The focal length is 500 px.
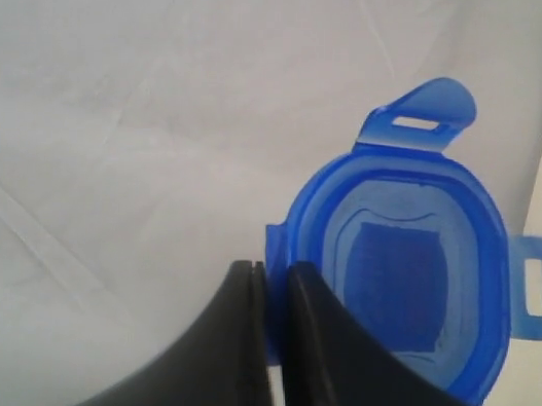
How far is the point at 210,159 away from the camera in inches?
20.87

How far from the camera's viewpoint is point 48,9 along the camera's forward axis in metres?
0.54

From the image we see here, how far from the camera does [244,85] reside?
1.765ft

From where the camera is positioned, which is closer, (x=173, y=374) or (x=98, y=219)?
(x=173, y=374)

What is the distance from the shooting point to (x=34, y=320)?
1.671 ft

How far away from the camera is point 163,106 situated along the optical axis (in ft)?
1.75

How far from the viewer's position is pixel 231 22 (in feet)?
1.79

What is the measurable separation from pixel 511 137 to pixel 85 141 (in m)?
0.45

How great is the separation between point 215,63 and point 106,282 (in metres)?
0.25

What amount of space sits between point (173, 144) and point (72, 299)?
184 mm

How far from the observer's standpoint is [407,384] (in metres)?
0.07

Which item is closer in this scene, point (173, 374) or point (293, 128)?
point (173, 374)

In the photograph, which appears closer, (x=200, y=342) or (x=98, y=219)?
(x=200, y=342)

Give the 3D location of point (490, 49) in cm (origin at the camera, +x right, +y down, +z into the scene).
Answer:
(23.9, -16.7, 54.8)

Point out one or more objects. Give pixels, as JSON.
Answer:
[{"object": "blue lid", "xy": [406, 262]}]

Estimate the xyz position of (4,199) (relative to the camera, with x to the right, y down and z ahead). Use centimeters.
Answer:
(-26.8, -0.3, 51.9)

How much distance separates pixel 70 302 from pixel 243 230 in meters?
0.18

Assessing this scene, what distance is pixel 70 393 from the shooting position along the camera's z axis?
50.3 cm
